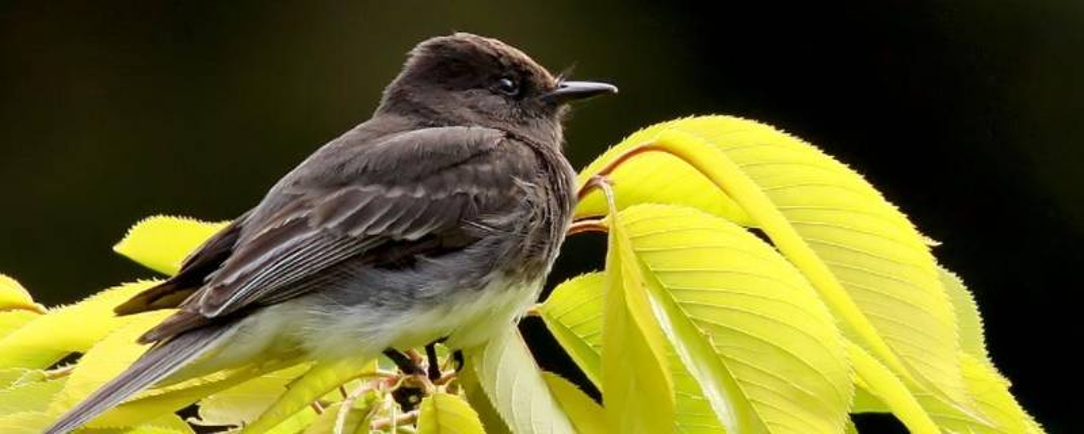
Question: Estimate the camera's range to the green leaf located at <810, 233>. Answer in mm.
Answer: 450 mm

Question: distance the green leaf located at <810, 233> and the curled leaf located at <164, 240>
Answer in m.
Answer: 0.133 m

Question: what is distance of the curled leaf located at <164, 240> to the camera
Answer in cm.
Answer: 52.0 cm

